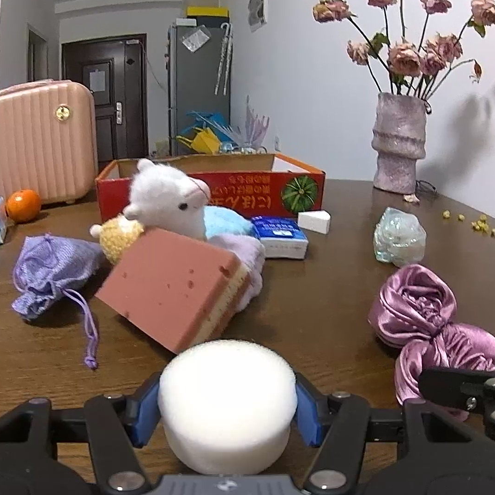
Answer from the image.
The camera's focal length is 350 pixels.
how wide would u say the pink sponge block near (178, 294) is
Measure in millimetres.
Roughly 70 mm.

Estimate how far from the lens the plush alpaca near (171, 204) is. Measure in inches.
Roughly 9.7 in.

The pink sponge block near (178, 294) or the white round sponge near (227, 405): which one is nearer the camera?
The white round sponge.

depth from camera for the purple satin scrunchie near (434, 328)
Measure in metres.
Roughly 0.189 m.

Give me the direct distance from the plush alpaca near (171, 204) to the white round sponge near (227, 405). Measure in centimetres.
Roughly 17.0 cm.

